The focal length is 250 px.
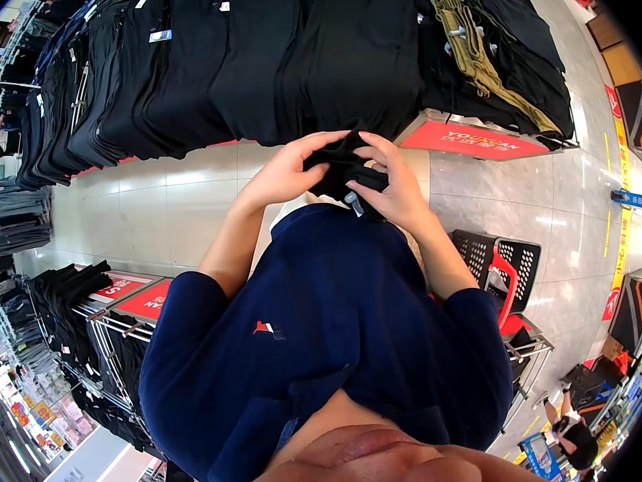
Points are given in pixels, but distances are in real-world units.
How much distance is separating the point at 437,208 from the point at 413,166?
0.964 feet

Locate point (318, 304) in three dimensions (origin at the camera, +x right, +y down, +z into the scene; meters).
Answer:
(-0.003, 0.074, 0.285)

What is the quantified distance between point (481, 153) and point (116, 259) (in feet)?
9.455

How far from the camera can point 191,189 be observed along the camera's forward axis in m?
1.495

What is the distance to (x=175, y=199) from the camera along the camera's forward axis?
59.01 inches

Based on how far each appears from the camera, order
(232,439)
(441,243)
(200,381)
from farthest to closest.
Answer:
(441,243) → (200,381) → (232,439)

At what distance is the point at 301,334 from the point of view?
0.246m

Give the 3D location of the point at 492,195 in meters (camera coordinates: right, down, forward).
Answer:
(1.129, -0.296, 1.315)

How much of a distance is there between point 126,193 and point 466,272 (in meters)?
2.158

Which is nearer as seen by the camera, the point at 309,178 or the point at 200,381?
the point at 200,381

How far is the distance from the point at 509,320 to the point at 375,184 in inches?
42.62

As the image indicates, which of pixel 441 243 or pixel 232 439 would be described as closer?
pixel 232 439

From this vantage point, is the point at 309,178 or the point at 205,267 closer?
the point at 309,178

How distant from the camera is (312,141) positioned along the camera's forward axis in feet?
0.979

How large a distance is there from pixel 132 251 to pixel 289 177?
6.445 ft

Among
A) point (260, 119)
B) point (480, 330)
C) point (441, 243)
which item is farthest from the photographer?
point (260, 119)

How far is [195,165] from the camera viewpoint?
1438 mm

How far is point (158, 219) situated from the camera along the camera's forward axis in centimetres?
153.1

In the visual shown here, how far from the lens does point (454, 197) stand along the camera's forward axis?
136.2 centimetres

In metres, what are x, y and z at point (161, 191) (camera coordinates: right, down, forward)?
(-1.137, -0.357, 1.485)

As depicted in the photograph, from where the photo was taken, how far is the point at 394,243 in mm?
437

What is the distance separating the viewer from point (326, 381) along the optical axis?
0.188m

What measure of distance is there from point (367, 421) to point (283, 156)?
304mm
